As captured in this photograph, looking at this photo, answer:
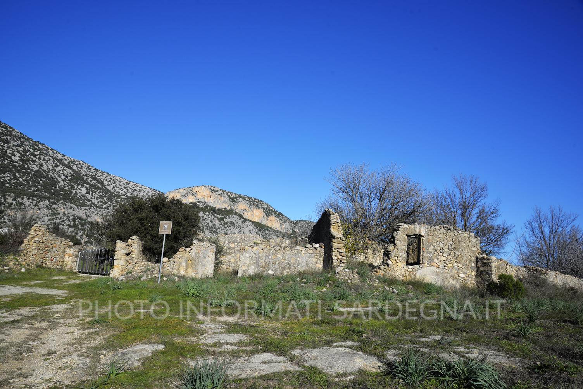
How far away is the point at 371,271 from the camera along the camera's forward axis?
1527 cm

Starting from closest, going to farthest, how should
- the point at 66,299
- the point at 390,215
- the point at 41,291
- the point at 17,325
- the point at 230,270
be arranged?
the point at 17,325, the point at 66,299, the point at 41,291, the point at 230,270, the point at 390,215

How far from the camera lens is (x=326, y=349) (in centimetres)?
481

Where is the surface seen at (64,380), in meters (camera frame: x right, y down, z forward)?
(-2.41, 1.97, 3.66)

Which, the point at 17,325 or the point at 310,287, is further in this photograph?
the point at 310,287

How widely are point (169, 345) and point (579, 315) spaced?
7625 mm

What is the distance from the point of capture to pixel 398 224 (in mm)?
17359

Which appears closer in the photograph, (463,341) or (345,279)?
(463,341)

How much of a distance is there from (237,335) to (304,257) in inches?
402

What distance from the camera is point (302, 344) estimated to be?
5.03 m

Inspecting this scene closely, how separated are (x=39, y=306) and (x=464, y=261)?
17337 mm

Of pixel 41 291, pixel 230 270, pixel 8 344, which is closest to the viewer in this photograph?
pixel 8 344

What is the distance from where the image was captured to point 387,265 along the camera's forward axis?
53.1 ft

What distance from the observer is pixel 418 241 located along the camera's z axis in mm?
17562

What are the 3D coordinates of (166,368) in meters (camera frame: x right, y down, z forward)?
(-1.45, 2.01, 4.00)

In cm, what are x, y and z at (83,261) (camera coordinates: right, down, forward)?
(-1127, 361, 1867)

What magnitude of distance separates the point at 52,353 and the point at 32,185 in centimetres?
3769

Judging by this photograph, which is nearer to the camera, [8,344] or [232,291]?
[8,344]

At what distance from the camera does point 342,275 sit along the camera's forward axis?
13.3 m

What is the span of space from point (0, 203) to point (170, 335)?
34.1m

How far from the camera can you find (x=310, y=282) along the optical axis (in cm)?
1244

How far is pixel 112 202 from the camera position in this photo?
131 ft

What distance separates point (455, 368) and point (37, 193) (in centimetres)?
3975
